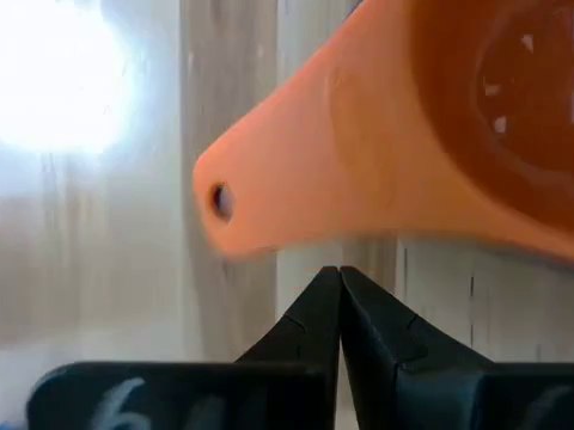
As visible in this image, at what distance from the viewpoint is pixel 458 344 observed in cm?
6.2

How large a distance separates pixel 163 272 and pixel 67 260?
0.201 feet

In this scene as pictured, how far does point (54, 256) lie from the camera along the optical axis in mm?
201

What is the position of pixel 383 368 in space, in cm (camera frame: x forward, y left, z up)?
(6.4, -1.6, -2.6)

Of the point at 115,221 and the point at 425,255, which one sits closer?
the point at 425,255

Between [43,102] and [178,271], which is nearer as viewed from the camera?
[178,271]

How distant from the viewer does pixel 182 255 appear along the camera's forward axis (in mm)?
167

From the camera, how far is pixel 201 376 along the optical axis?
3.5cm

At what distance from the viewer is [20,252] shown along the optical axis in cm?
21.3

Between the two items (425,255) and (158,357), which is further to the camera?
(158,357)

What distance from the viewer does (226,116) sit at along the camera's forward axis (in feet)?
0.50

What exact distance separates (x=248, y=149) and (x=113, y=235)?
11.9 centimetres

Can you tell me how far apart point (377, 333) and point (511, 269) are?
0.07 m

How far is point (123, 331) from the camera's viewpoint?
0.18 m

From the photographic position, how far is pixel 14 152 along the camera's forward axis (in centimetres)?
21.0

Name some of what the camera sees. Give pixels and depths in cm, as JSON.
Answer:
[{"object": "orange handle", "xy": [279, 190], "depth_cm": 8.8}]

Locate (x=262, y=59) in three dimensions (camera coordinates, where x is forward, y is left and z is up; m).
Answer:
(0.146, 0.009, 0.058)

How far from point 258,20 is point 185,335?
0.13 m
